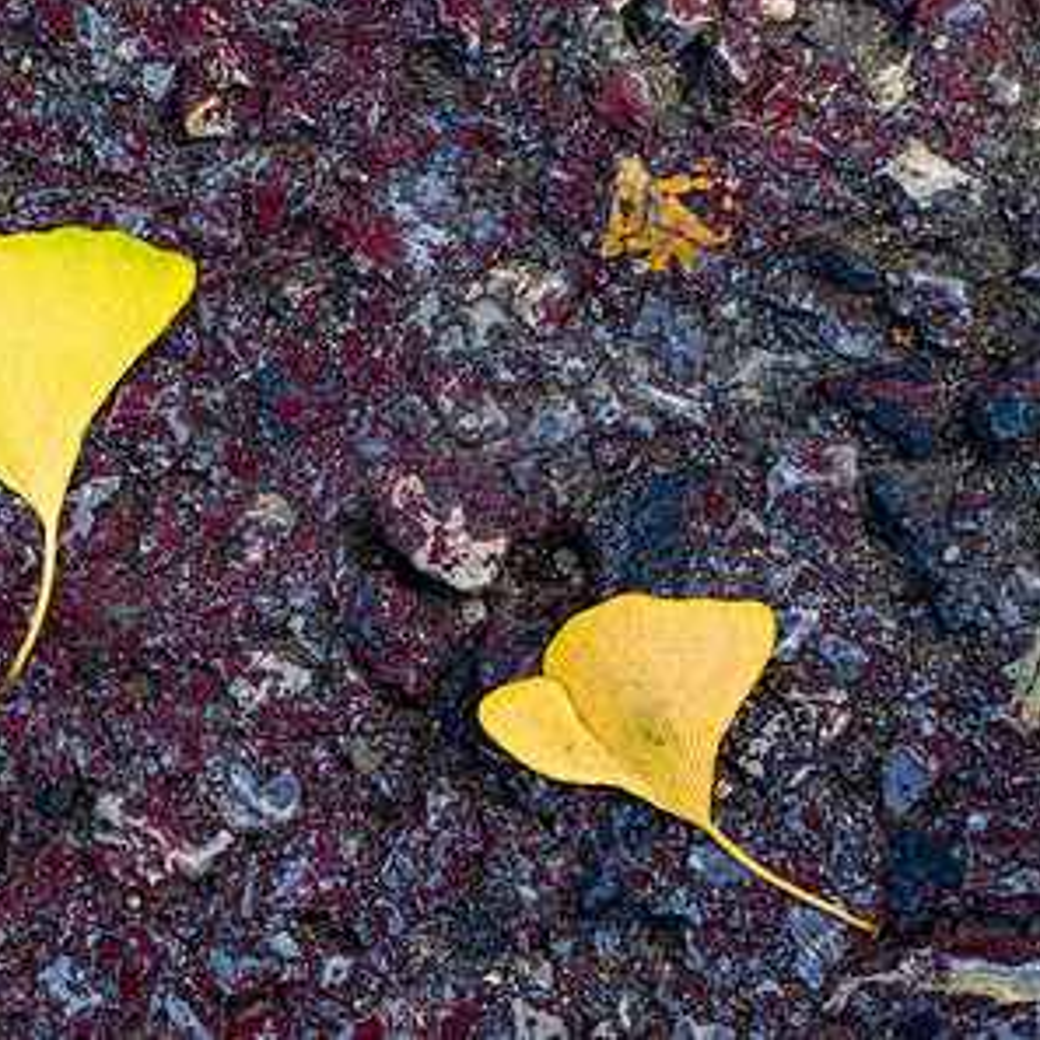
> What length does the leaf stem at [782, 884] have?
2.7 centimetres
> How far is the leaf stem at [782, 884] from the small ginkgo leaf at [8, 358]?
12.1 centimetres
